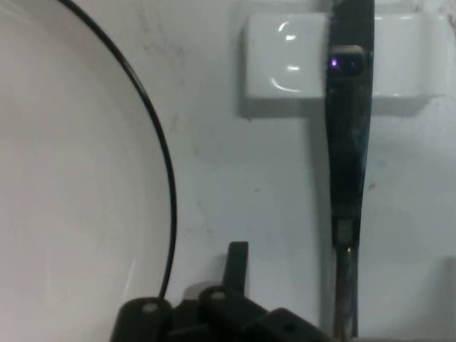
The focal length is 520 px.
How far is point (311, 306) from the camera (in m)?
0.202
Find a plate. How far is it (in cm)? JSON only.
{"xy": [88, 207], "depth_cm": 19.6}
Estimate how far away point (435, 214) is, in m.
0.200
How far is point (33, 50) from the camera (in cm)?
18.9
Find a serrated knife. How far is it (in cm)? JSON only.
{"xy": [348, 79], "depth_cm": 17.8}
